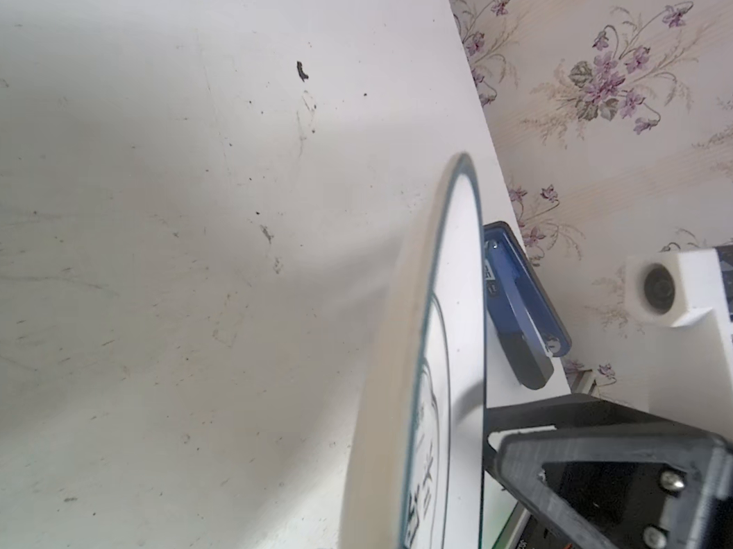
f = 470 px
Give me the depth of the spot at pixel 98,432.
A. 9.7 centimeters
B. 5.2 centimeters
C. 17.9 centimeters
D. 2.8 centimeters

C.

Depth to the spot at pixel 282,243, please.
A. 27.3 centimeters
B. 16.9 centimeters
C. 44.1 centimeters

A.

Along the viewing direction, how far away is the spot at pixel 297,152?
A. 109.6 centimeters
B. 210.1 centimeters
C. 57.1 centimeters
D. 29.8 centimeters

D.

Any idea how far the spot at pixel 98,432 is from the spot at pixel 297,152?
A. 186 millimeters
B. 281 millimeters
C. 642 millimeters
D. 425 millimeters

A.

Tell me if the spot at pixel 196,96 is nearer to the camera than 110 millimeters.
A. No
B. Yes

A.

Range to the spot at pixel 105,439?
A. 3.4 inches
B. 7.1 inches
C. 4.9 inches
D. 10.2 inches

B.

